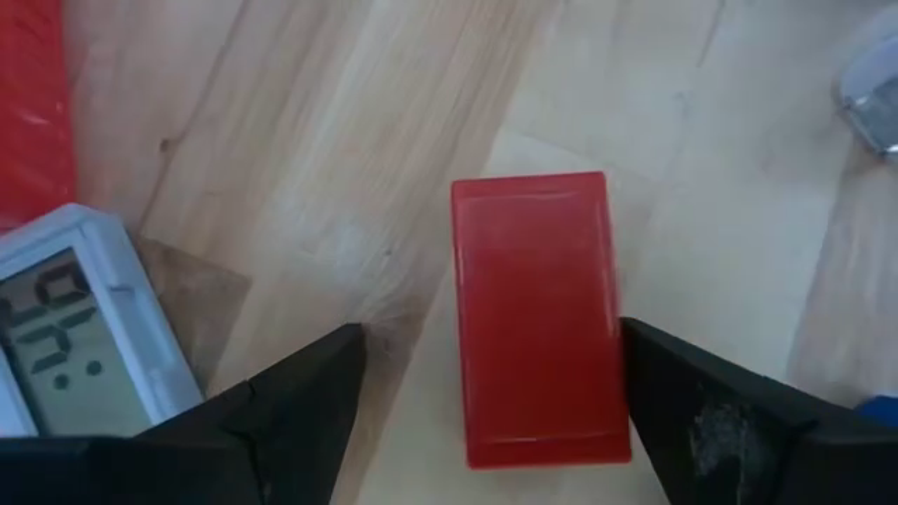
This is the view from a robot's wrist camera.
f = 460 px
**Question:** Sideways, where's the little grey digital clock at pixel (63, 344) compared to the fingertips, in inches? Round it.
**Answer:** left: 4

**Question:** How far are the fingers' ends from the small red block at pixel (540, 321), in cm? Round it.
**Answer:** 2

